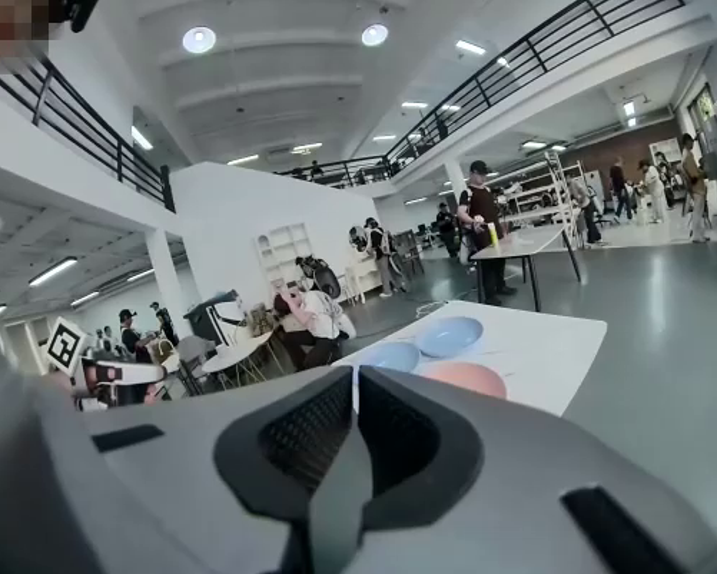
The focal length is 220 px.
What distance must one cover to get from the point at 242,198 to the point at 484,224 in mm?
4422

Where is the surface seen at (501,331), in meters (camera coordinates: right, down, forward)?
(0.480, 0.156, 0.646)

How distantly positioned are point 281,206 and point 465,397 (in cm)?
483.8

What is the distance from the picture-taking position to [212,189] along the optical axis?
3.772 meters

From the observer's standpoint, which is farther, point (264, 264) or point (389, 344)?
point (264, 264)

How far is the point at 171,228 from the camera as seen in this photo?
3.260 meters

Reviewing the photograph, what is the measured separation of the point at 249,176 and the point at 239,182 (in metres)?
0.252

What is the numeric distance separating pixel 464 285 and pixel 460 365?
130.59 inches

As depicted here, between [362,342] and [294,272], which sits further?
[294,272]

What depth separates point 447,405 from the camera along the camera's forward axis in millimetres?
66

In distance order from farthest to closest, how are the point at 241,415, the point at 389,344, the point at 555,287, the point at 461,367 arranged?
1. the point at 555,287
2. the point at 389,344
3. the point at 461,367
4. the point at 241,415

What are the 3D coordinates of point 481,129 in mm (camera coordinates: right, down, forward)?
(2629, -3304, 3516)

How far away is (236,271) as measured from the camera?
3.951 metres

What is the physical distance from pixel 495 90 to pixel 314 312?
544.4 cm

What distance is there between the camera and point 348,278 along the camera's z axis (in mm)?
4681

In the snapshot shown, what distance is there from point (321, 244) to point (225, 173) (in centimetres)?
263.6

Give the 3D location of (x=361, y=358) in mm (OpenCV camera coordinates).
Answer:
(11, 274, 810)

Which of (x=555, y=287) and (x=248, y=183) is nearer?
(x=555, y=287)

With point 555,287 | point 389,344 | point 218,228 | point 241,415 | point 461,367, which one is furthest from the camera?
point 218,228

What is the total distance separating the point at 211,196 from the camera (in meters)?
3.770

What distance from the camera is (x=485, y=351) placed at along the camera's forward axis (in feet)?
1.942

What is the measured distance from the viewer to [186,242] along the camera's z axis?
3.635 m

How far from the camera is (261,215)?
411.0 cm
